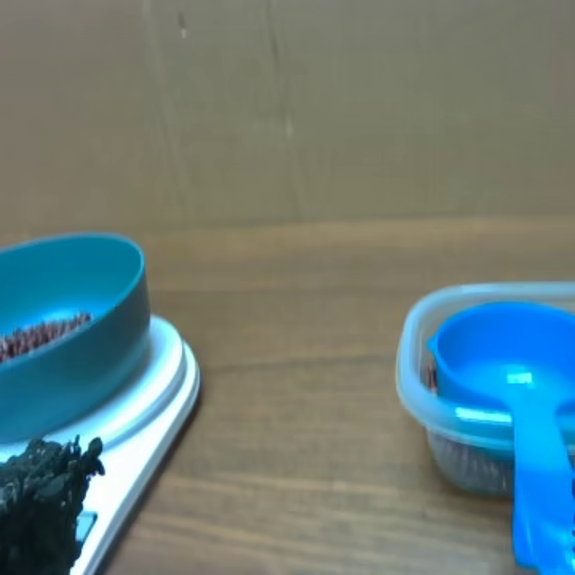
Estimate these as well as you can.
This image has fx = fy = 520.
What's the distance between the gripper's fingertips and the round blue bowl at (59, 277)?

Something like 365 millimeters.

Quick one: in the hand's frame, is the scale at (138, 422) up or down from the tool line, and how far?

In the gripper's frame, the vertical correction needed to align with the scale at (138, 422) is 133 millimeters down.

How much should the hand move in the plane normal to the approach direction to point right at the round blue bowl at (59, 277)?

In the gripper frame, pointing the fingers straight at the round blue bowl at (59, 277) calls for a shift of 214 millimeters to the left and 85 millimeters down.

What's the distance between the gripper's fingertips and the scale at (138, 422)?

Something like 252 millimeters.

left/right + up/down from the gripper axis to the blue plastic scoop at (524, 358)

Shift 107 millimeters to the right and 95 millimeters down.

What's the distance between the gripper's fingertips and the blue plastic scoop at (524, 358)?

Something like 237 millimeters.

